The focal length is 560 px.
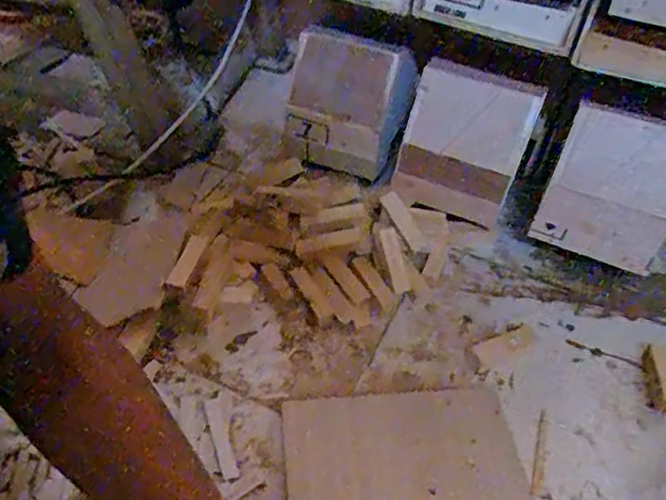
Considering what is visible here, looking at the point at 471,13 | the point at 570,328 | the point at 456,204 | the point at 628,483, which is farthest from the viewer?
the point at 456,204

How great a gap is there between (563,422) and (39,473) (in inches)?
18.54

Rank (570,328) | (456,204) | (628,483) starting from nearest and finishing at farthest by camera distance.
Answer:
(628,483), (570,328), (456,204)

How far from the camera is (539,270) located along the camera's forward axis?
2.274ft

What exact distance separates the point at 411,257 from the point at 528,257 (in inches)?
5.78

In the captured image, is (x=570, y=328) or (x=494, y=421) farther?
(x=570, y=328)

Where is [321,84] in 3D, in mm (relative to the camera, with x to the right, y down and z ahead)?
(-16, -222, 757)

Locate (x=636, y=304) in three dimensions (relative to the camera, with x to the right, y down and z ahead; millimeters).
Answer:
(347, 63, 651)

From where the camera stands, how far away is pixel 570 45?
54.4 centimetres

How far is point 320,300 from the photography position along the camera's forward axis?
63.2 cm

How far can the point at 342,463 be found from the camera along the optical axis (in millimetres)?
509

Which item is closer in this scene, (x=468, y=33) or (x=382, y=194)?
(x=468, y=33)

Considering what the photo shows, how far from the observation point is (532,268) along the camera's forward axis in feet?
2.285

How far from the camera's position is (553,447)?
20.98 inches

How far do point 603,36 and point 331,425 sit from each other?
0.426m

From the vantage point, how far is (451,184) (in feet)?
2.294

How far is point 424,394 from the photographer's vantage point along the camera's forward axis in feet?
1.859

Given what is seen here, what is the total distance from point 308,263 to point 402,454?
239mm

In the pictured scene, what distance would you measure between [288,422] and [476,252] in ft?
1.085

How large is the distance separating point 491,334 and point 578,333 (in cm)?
10.1

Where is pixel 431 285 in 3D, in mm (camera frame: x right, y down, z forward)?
(118, 43, 671)

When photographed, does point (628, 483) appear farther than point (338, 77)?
No

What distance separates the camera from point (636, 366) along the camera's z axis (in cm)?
60.1
